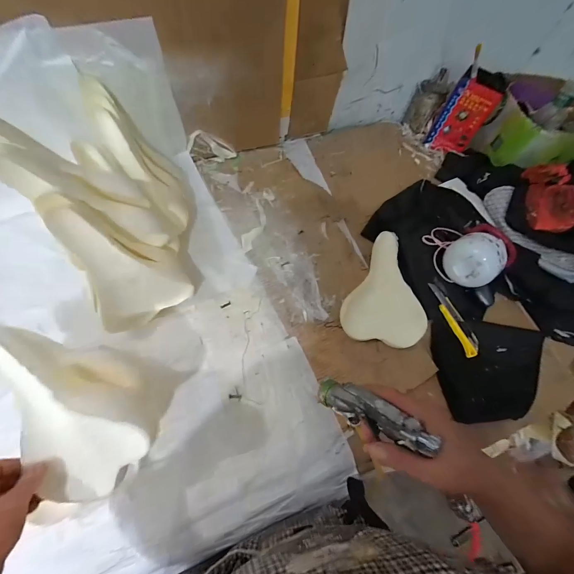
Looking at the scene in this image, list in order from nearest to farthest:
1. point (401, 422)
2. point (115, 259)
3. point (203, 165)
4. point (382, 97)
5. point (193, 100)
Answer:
point (401, 422) → point (115, 259) → point (193, 100) → point (203, 165) → point (382, 97)

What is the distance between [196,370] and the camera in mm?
573

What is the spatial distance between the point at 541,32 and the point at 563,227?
622 mm

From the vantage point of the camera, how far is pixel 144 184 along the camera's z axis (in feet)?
1.986

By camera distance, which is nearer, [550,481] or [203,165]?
[203,165]

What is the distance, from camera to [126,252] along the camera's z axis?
0.494 m

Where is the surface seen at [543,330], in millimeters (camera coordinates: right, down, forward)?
(581, 99, 677)

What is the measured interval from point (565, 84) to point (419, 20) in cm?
36.9

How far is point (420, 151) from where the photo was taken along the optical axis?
0.918m

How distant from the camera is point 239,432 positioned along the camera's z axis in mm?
541

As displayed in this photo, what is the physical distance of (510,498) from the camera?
275 millimetres

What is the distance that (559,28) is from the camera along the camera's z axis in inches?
32.63

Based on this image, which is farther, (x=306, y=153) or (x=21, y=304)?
(x=306, y=153)

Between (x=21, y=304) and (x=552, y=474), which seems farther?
(x=552, y=474)

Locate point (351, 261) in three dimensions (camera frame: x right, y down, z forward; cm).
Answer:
(15.2, -6.0, 70.1)

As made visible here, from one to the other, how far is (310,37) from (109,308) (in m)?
0.716

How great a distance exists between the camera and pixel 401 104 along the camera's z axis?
0.933m

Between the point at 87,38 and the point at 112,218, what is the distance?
0.319 m

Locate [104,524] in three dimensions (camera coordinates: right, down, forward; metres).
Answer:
(-0.288, 0.373, 0.471)

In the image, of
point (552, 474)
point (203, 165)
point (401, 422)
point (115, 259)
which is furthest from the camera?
point (552, 474)

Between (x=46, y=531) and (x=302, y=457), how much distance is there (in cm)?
40.5

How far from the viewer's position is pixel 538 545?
270 millimetres

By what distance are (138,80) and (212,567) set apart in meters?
0.824
